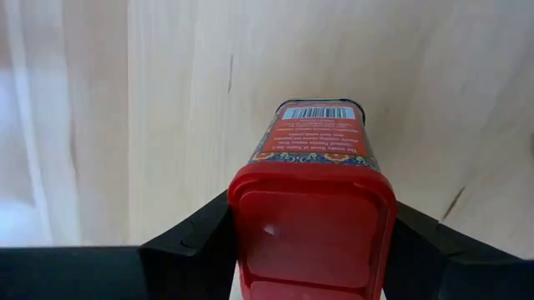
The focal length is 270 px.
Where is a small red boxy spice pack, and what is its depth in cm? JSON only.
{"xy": [312, 200], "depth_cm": 7.2}
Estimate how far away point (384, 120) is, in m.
0.170
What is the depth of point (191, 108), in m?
0.188
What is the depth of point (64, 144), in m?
0.216
